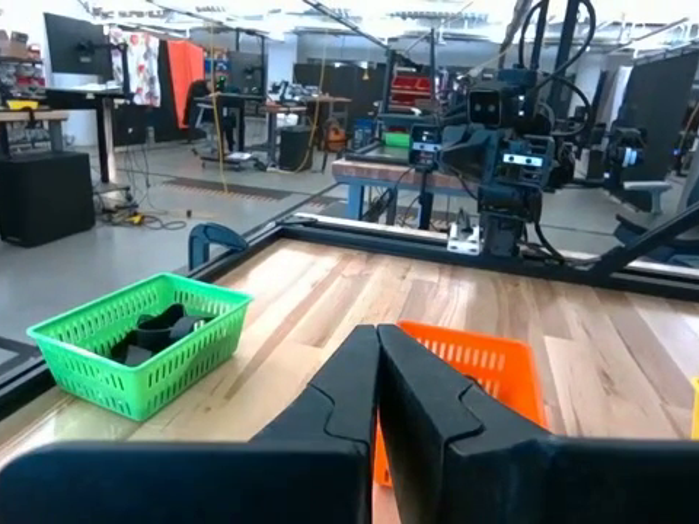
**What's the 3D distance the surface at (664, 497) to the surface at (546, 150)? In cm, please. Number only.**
55.4

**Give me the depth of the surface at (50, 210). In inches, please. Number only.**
128.2

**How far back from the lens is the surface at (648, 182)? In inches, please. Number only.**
110.2

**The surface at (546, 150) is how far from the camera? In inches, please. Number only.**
21.0

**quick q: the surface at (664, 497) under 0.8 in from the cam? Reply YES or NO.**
NO

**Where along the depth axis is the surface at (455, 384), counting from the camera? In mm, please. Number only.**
74

